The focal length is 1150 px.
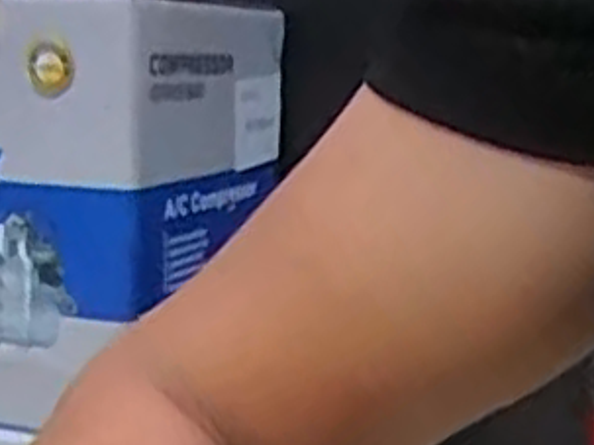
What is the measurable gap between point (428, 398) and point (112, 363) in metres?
0.09

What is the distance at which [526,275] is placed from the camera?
268mm

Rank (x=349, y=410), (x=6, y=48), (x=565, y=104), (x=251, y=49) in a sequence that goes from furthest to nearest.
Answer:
1. (x=251, y=49)
2. (x=6, y=48)
3. (x=349, y=410)
4. (x=565, y=104)

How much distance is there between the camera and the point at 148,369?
11.89 inches

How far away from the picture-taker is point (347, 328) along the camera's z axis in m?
0.28

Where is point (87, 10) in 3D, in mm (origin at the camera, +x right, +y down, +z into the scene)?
(-99, -99, 543)

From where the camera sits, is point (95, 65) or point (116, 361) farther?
point (95, 65)

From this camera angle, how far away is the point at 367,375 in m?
0.28

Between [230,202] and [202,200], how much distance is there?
34 mm

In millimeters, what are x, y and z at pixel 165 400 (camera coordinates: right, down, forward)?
(-34, 46, 293)

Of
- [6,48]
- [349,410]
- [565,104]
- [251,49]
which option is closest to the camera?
[565,104]

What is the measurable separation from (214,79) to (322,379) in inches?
13.79

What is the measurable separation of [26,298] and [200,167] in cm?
11.5

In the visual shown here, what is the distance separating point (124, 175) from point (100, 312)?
0.07 meters

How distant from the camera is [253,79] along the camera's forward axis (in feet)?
2.17

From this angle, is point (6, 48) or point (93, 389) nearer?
point (93, 389)

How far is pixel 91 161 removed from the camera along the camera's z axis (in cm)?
54.4

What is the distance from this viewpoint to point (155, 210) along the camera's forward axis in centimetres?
56.8

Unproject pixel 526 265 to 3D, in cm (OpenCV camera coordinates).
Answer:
(5.3, 1.0, 26.8)

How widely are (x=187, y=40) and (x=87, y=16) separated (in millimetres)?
60

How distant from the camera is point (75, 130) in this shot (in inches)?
21.62

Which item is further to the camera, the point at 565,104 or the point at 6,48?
the point at 6,48

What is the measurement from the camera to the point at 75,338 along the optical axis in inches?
22.08
